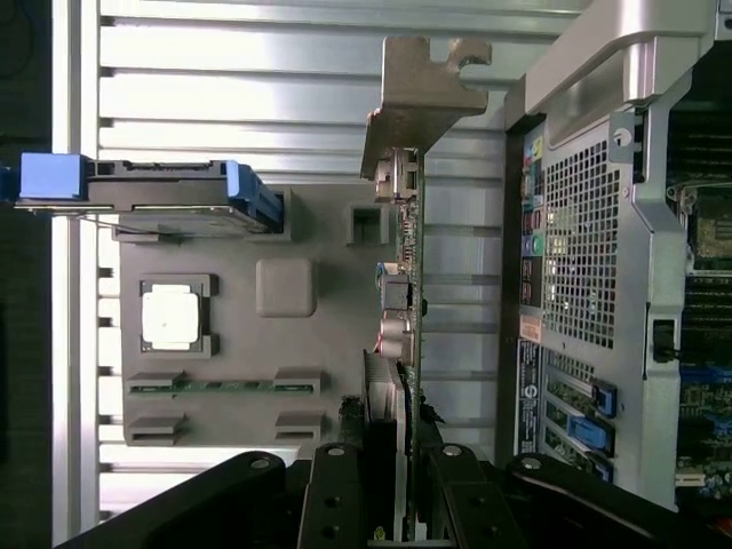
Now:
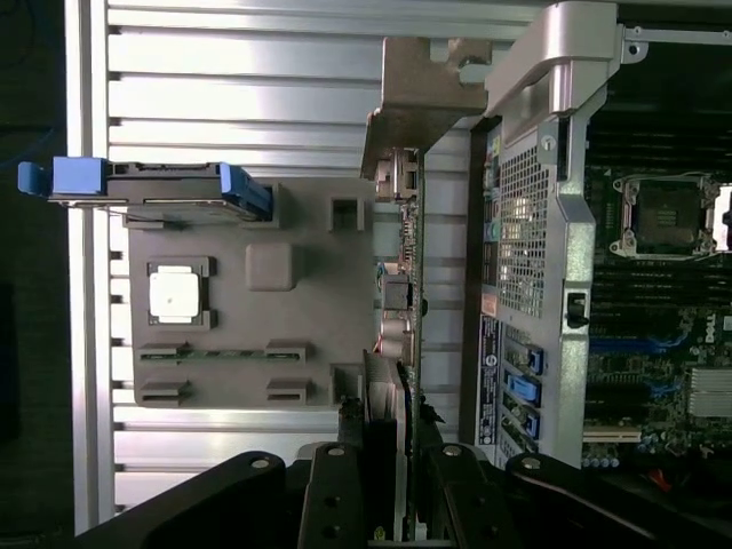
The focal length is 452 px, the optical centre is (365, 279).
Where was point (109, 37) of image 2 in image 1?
[101, 28]
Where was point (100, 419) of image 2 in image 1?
[83, 458]
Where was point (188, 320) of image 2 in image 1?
[185, 347]
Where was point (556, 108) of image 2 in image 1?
[633, 95]
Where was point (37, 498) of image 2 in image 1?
[23, 527]
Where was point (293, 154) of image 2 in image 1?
[304, 159]
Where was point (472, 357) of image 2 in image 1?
[510, 388]
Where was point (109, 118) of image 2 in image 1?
[99, 118]
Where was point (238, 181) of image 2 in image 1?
[247, 183]
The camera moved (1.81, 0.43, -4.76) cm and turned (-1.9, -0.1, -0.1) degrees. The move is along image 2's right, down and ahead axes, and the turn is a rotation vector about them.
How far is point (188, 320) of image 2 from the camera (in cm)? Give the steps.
In image 1: (185, 347)
Lens distortion: small
Without the rotation = (185, 347) rotated by (1.9, 0.1, 0.1) degrees = (187, 331)
Disparity in y = 331 - 320 = 11 px
Pixels from centre = 331 - 279 = 52 px
Depth = (focal length × move down - pixels from centre × move ahead) / disparity = (452 × 0.43 - 52 × (-4.76)) / 11 = (194.36 - (-247.52)) / 11 = 441.88 / 11 = 40.2 cm
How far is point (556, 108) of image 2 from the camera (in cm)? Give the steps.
In image 1: (633, 95)
Lens distortion: small
Without the rotation = (633, 95) rotated by (1.9, 0.1, 0.1) degrees = (638, 78)
Disparity in x = 638 - 556 = 82 px
Pixels from centre = 638 - 365 = 273 px
Depth = (focal length × move right - pixels from centre × move ahead) / disparity = (452 × 1.81 - 273 × (-4.76)) / 82 = (818.12 - (-1299.48)) / 82 = 2117.6 / 82 = 25.8 cm
